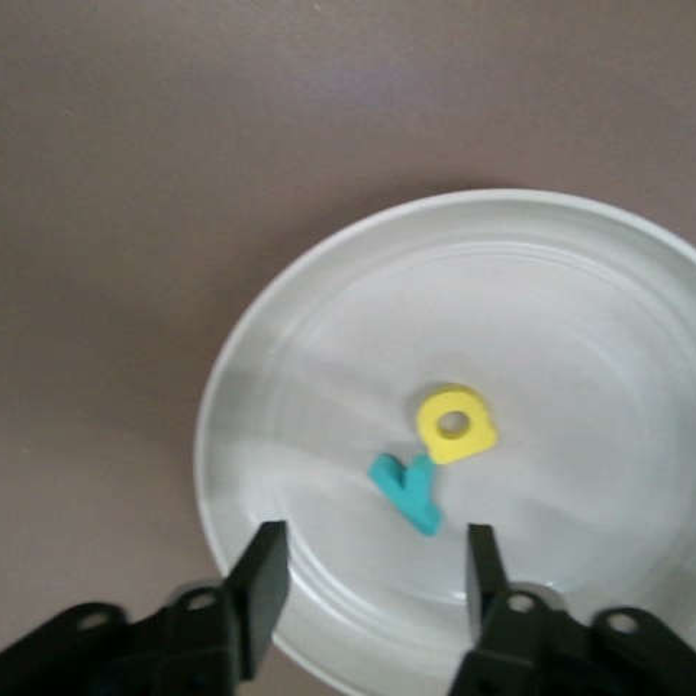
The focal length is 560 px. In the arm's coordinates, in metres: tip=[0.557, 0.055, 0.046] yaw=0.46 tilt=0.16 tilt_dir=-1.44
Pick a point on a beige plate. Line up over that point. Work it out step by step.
Beige plate: at (645, 363)
Where the gripper would land: (391, 487)
Offset right in the picture ~ 0.086 m
Offset up in the picture ~ 0.045 m
Picture right, in the arm's axes = (cos(yaw), sin(yaw)) = (cos(0.46), sin(0.46)) = (0.896, 0.444)
Picture up, in the arm's axes = (-sin(yaw), cos(yaw)) = (-0.444, 0.896)
Move = offset right * picture right + offset up * picture up = 0.086 * (0.896, 0.444) + 0.045 * (-0.444, 0.896) = (0.057, 0.079) m
New position = tip + move = (0.557, 0.055) + (0.057, 0.079) = (0.614, 0.134) m
Length of the move = sqrt(0.057**2 + 0.079**2) = 0.097 m
Lined up before moving (within 0.02 m)? 0.097 >= 0.02, so no
